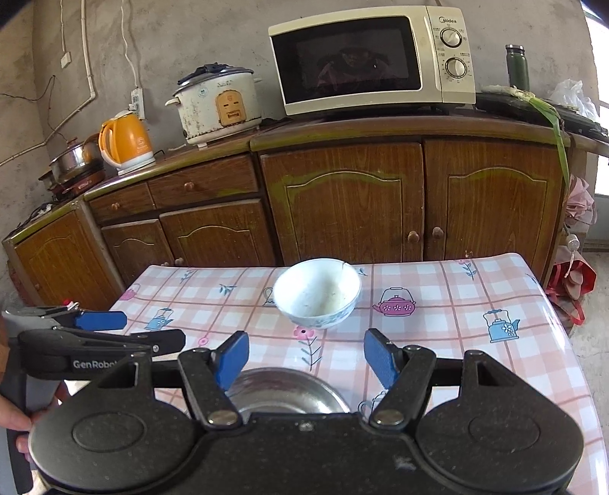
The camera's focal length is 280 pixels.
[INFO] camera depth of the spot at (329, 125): 477 mm
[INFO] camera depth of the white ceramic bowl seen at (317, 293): 401 mm
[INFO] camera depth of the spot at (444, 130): 414 mm
